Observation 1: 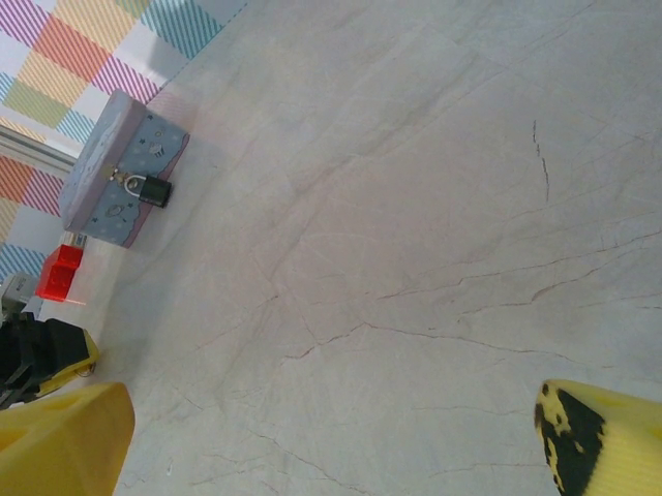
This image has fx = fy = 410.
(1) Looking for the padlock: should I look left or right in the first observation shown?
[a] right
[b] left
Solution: b
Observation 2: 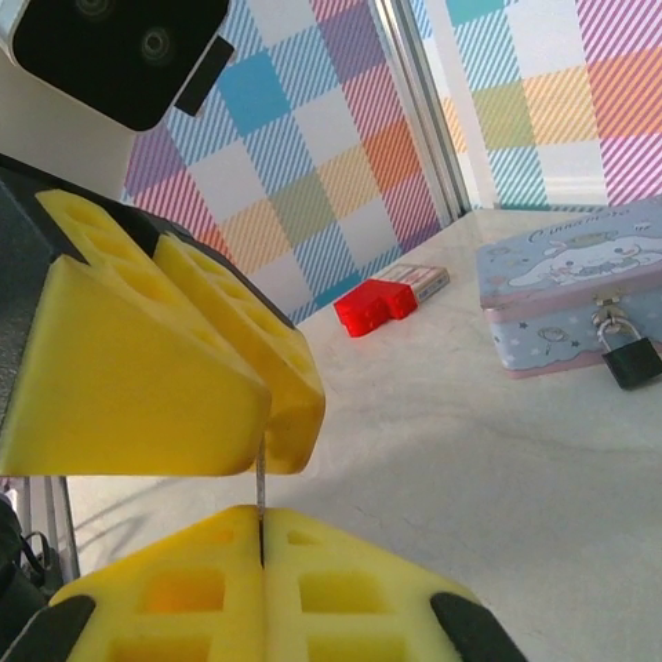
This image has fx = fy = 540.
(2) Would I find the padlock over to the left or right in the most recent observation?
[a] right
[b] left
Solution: a
